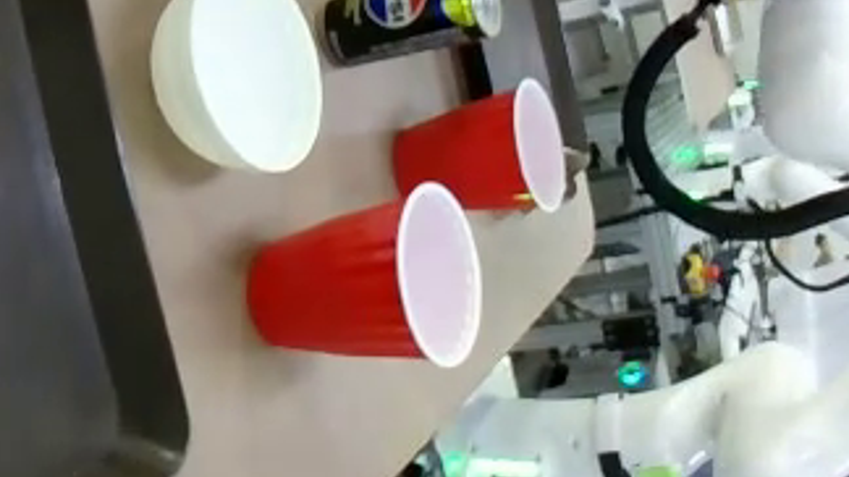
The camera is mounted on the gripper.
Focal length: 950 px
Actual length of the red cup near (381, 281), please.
12.9 centimeters.
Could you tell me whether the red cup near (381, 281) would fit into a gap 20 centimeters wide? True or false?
True.
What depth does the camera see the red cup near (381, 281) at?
45.6 centimeters.
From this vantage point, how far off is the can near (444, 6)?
59.1 centimeters.
